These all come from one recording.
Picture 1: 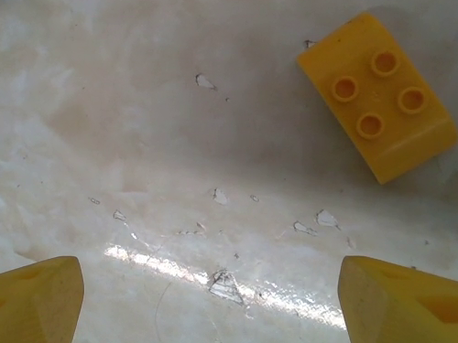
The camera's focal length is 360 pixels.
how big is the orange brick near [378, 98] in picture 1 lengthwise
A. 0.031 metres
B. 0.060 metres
B. 0.060 metres
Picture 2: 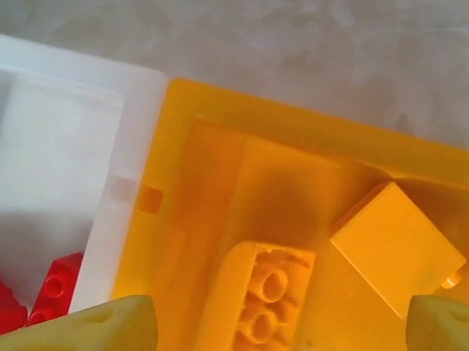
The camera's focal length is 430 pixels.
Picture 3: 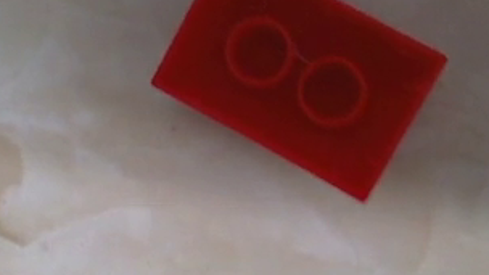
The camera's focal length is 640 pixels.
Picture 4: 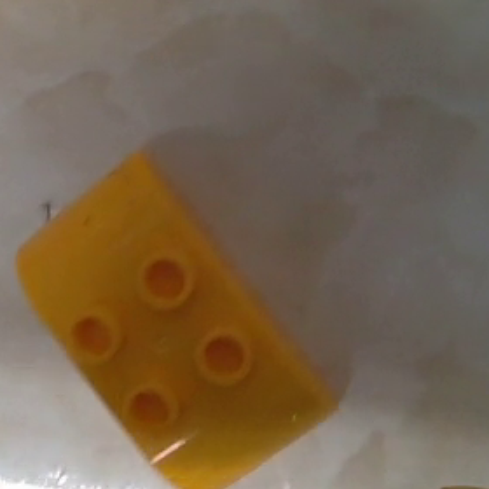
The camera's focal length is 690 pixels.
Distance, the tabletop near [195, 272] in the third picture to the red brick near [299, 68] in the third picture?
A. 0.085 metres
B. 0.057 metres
B. 0.057 metres
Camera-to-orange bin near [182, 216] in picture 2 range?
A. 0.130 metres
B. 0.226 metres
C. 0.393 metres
A. 0.130 metres
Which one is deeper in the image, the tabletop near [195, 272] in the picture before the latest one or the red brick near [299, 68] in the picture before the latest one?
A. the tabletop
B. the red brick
A. the tabletop
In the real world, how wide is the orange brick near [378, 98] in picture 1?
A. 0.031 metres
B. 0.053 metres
A. 0.031 metres
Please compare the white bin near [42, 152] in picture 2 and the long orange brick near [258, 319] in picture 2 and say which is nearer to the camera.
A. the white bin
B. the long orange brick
B. the long orange brick
